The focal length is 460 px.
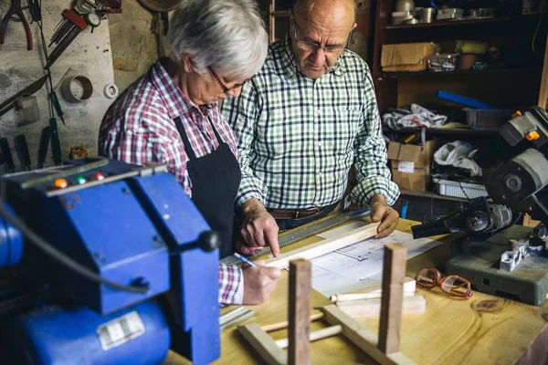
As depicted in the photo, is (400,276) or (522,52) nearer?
(400,276)

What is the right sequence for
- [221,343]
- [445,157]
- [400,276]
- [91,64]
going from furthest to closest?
[445,157]
[91,64]
[221,343]
[400,276]

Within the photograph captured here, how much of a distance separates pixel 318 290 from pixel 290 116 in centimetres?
101

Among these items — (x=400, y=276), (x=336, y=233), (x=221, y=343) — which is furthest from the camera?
(x=336, y=233)

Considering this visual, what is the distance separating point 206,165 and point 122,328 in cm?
75

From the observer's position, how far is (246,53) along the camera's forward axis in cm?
128

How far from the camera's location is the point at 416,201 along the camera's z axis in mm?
4086

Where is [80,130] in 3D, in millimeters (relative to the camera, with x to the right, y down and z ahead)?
(-1390, -371, 3279)

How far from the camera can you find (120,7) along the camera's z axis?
3246mm

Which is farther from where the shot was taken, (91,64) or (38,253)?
(91,64)

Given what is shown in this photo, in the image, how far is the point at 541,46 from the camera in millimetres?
3400

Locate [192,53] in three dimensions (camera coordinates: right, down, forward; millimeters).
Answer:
(-230, -363, 1281)

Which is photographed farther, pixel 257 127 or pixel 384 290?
pixel 257 127

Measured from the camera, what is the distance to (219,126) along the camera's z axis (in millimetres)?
1654

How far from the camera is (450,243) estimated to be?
1.54 m

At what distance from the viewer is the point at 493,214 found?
4.66ft

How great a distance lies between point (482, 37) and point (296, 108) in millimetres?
2561

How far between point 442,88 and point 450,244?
2.97 meters

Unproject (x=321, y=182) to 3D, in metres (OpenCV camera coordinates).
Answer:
(0.23, 0.00, 2.17)

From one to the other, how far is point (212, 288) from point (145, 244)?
0.55ft

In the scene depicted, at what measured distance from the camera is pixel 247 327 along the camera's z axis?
107 cm

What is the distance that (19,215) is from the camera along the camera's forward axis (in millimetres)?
782

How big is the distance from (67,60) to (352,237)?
2.50 metres
